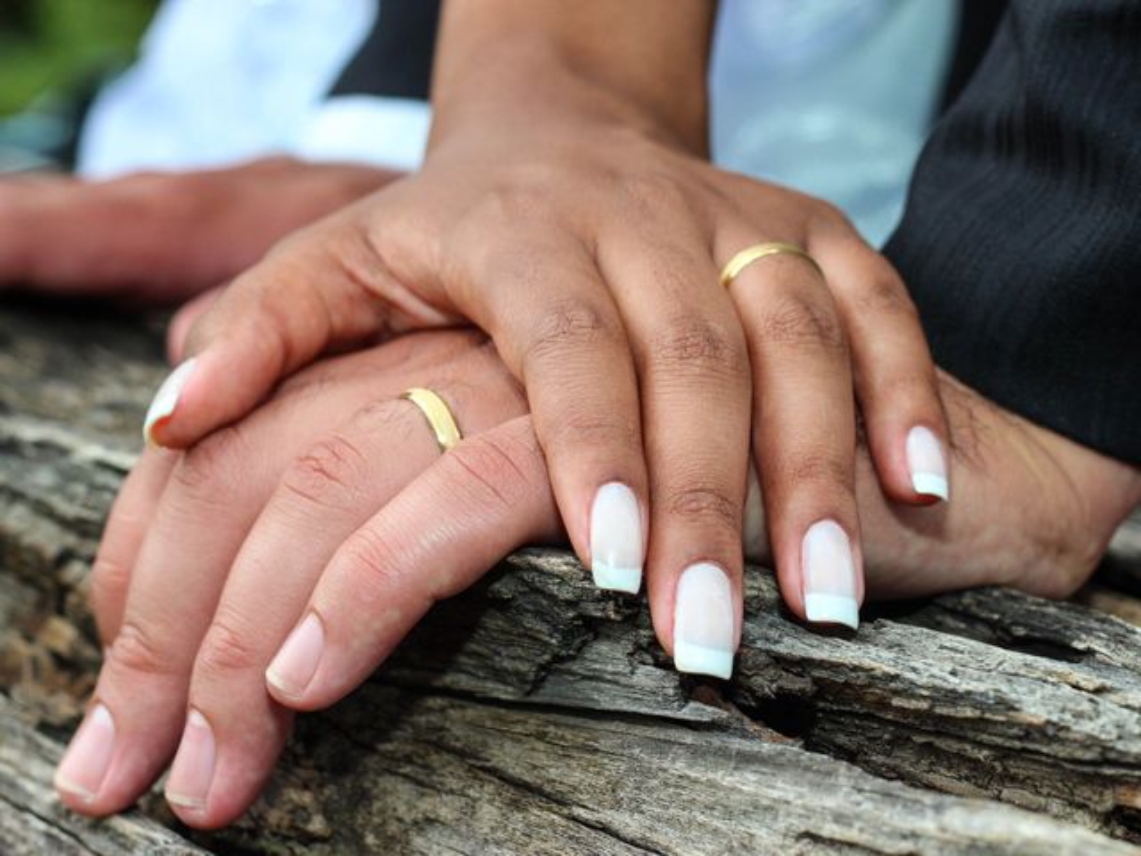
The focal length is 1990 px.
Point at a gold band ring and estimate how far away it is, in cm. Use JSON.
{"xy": [758, 255], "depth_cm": 37.6}
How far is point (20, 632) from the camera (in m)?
0.446
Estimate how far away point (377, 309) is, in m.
0.398
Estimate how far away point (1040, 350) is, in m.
0.377
